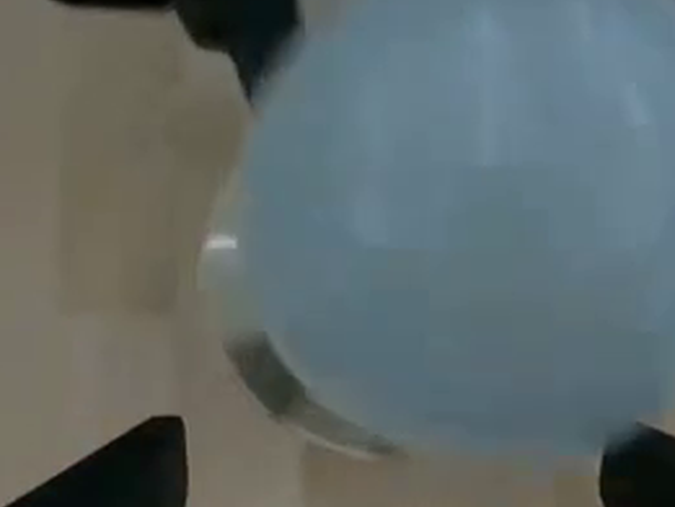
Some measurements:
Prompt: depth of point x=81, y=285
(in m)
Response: The depth is 0.294 m.

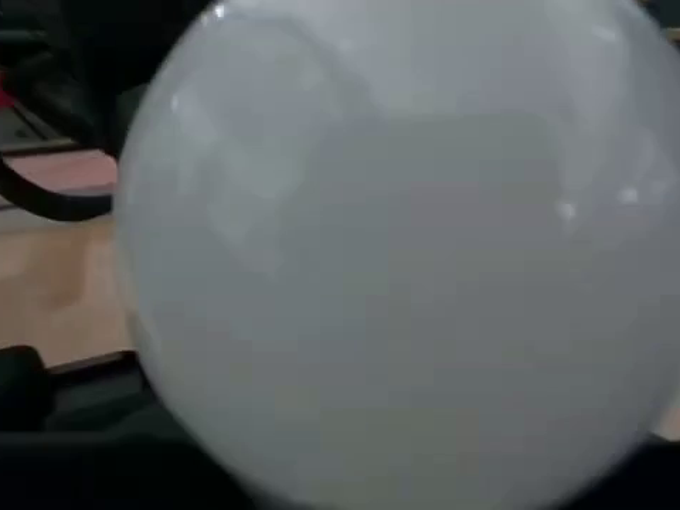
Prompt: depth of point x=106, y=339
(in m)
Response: The depth is 0.248 m.

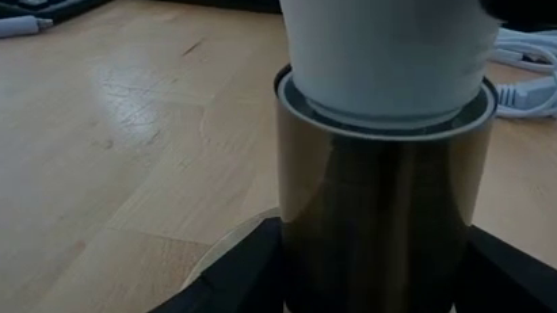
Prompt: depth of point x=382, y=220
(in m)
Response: The depth is 0.071 m.

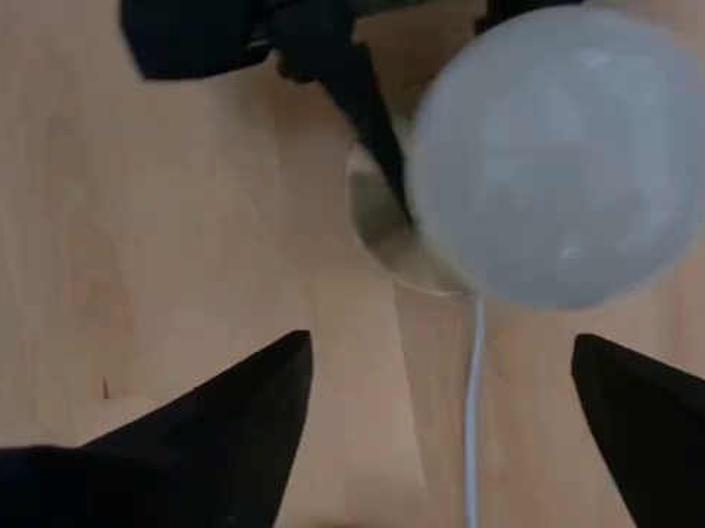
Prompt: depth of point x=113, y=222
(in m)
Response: The depth is 0.240 m.

